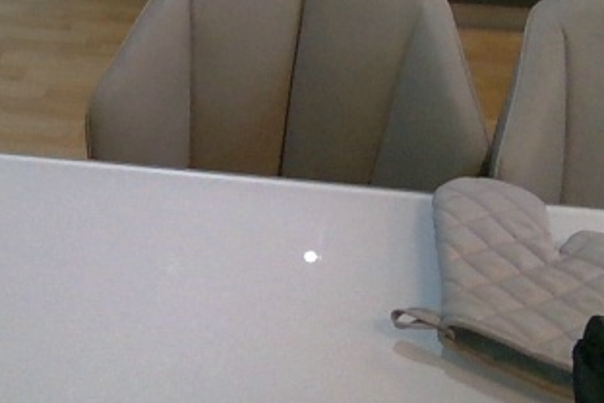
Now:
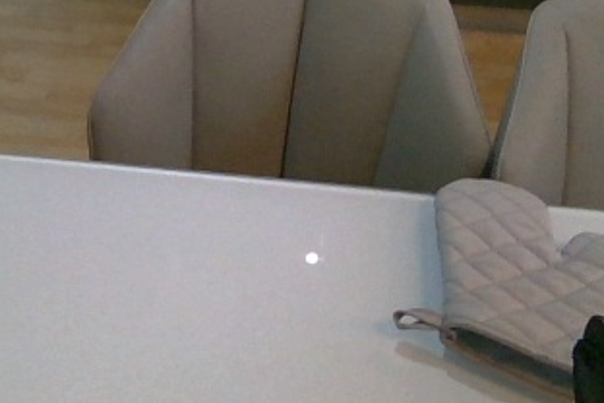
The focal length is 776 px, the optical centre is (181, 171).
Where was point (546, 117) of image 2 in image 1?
[545, 115]
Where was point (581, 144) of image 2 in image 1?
[579, 142]
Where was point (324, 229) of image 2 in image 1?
[322, 228]
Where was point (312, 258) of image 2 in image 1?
[311, 257]
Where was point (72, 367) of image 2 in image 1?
[70, 366]
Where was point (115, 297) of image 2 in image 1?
[113, 296]
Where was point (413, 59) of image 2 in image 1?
[411, 57]
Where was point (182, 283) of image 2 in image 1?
[180, 282]
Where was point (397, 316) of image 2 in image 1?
[395, 315]
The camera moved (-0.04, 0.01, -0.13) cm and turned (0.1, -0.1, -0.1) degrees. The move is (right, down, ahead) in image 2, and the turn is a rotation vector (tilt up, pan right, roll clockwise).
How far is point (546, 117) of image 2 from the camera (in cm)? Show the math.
Match in image 1: (545, 115)
Lens distortion: small
With the camera's turn undone = (545, 115) rotated by (-0.1, 0.1, 0.1) degrees = (547, 117)
Parallax in x = 547 - 546 = 1 px, too small to triangulate
Estimated depth ≈ 87.0 cm
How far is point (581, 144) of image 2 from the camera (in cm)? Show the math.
Match in image 1: (579, 142)
Lens distortion: small
With the camera's turn undone = (579, 142) rotated by (-0.1, 0.1, 0.1) degrees = (581, 144)
Parallax in x = 581 - 581 = 0 px, too small to triangulate
Estimated depth ≈ 90.9 cm
